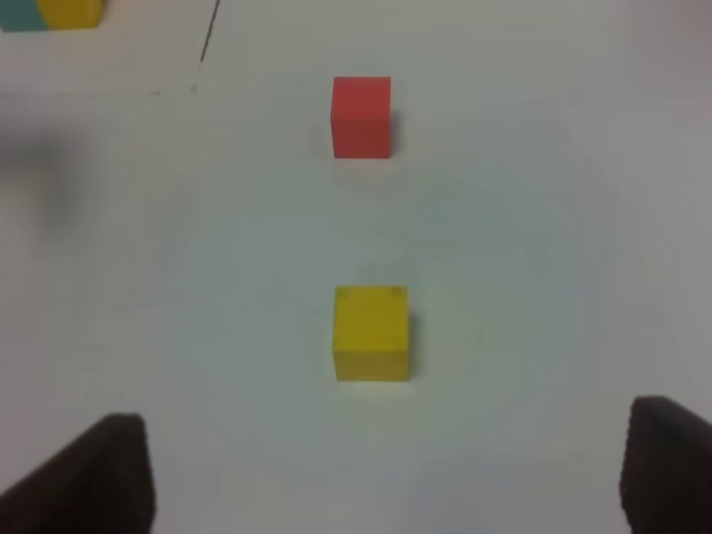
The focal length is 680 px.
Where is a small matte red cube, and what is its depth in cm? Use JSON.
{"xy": [362, 99], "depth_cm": 45.5}
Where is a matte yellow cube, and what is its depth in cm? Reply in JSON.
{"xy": [369, 312], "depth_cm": 36.0}
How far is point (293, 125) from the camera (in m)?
0.504
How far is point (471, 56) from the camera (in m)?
0.545
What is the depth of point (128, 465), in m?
0.109
